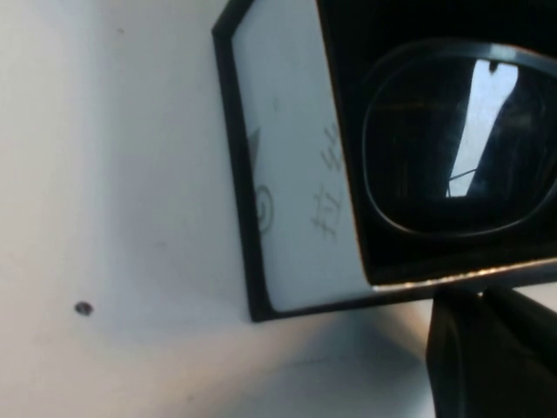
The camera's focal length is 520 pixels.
1. Give me the depth of the spot at column 230, row 383. A rough figure will do.
105 millimeters.
2. Less than 80 millimeters between the lens and the spot at column 276, row 352? (yes/no)
No.
3. how far away is the spot at column 130, row 117 from the camera in this shot
A rough figure will do.
112 millimeters.
4. Check: the spot at column 171, row 356 nearer than 200 millimeters to camera? (yes/no)
Yes.
5. How far back from the lens is the spot at column 54, row 145? A rough figure will do.
104 millimeters.
6. Compute the depth of the spot at column 215, row 373 in camera coordinates. A rough figure will do.
104 millimeters.
